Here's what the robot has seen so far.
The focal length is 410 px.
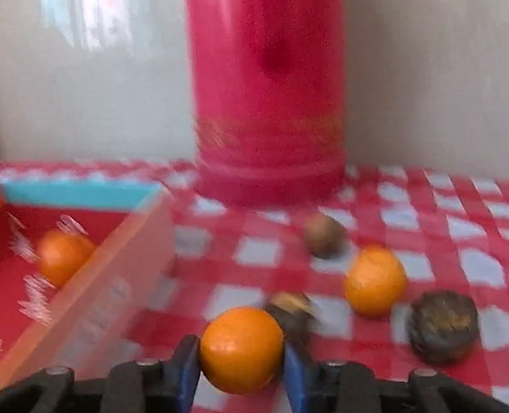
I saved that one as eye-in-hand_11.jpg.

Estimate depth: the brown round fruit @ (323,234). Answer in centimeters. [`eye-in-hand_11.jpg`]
28.7 cm

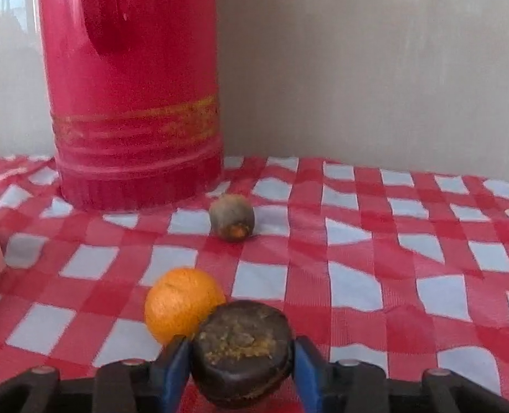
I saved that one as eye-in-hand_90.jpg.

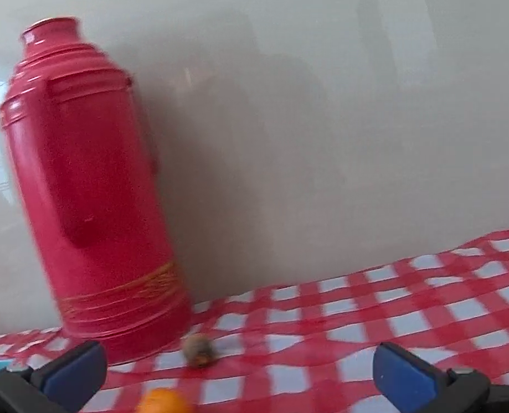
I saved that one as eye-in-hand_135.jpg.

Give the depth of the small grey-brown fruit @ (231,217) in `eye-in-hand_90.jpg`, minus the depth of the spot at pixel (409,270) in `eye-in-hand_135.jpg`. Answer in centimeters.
-17.2 cm

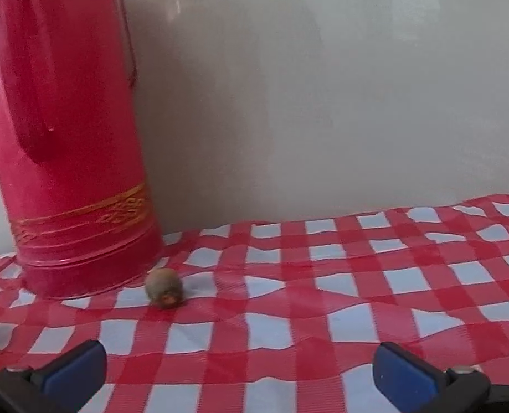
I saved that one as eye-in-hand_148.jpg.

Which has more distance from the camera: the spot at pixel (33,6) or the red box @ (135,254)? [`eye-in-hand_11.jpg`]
The spot at pixel (33,6)

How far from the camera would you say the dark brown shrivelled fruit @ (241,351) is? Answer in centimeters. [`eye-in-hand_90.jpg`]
12.2 cm

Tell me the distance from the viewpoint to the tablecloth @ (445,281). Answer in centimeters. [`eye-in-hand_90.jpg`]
22.5 cm

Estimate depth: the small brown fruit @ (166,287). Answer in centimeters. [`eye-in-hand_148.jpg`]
29.7 cm

